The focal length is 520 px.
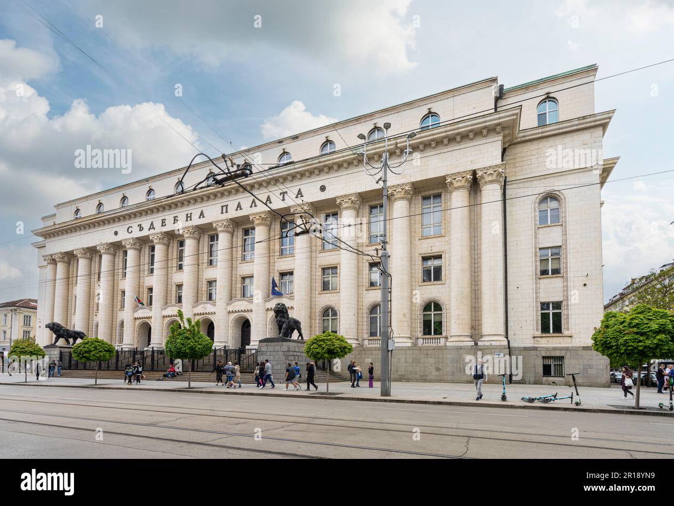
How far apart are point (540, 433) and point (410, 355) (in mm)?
22746

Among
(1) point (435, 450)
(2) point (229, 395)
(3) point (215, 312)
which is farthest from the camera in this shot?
(3) point (215, 312)

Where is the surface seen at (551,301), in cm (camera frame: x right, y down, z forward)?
(1360, 307, 3295)

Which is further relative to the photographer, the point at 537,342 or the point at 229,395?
the point at 537,342

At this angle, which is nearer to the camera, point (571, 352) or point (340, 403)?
point (340, 403)

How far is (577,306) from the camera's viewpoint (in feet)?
105

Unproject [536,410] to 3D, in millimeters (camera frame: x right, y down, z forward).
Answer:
(7103, 5625, 18536)

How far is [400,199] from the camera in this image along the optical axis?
37.1 metres

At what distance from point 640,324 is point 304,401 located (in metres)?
13.3

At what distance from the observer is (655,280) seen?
44.9 metres

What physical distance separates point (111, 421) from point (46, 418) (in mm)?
2344

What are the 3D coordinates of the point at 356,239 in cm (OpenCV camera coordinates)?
(143, -101, 3915)

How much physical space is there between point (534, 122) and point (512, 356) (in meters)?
16.0

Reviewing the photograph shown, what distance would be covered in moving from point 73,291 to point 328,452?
5751 centimetres

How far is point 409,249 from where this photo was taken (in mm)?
36742

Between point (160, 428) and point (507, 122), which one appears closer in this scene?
point (160, 428)

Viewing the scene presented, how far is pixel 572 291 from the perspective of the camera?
3223 cm

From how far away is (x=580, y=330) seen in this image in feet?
104

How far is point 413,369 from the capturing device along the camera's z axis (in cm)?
3427

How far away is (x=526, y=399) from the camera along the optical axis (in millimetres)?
20645

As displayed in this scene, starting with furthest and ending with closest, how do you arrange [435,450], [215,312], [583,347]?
[215,312] > [583,347] > [435,450]

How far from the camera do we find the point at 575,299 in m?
32.0

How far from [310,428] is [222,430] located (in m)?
2.01
